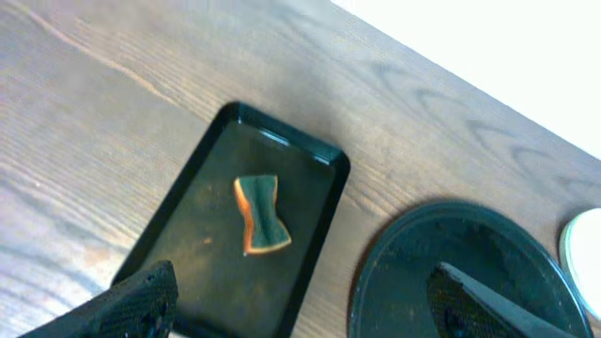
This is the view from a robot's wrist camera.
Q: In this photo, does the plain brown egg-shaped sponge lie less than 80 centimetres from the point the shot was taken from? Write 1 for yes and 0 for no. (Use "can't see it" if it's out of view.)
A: can't see it
